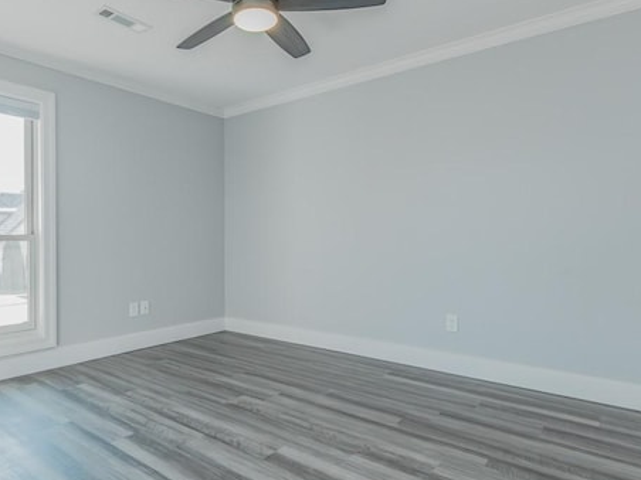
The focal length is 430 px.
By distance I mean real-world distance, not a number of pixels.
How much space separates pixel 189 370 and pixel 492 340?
7.56 ft

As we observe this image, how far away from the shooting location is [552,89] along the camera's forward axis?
313 cm

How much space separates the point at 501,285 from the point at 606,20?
71.0 inches

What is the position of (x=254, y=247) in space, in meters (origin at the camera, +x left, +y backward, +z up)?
(0.73, -4.64, -0.08)

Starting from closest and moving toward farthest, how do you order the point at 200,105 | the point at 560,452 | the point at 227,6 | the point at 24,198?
the point at 560,452 < the point at 227,6 < the point at 24,198 < the point at 200,105

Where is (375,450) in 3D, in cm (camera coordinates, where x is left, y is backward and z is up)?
(-26, -217, -105)

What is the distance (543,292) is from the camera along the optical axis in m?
3.14

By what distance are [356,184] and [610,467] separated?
2.60 metres

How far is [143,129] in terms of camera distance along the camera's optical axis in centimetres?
400

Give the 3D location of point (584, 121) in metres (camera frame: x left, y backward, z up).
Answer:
(-1.68, -3.04, 0.77)

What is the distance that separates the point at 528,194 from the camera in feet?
10.5

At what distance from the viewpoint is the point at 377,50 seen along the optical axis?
11.4ft

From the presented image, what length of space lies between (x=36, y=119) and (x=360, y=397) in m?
3.24

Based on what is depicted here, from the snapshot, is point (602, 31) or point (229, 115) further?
point (229, 115)

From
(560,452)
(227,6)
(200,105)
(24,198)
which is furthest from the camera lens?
(200,105)

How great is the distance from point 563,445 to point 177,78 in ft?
12.7

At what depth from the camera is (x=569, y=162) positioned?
3.08m

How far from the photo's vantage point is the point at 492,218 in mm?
3341

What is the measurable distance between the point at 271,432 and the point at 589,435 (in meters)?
1.69

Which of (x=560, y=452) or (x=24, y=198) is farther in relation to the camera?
(x=24, y=198)

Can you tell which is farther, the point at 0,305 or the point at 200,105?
the point at 200,105

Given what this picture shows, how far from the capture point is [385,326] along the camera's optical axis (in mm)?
3787

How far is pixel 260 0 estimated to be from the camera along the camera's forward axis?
2.15 metres
